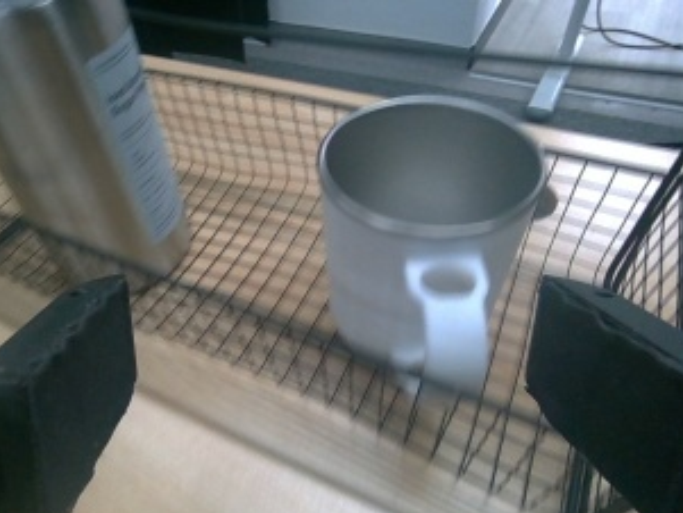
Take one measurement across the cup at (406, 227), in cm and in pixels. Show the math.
Actual size ≈ 7.6 cm
Edges: (322, 202), (511, 260)
Apparent size = √((511 − 322)² + (260 − 202)²) = 198 px
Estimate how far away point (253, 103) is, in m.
0.43
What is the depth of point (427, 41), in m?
1.65
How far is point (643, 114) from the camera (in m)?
1.40
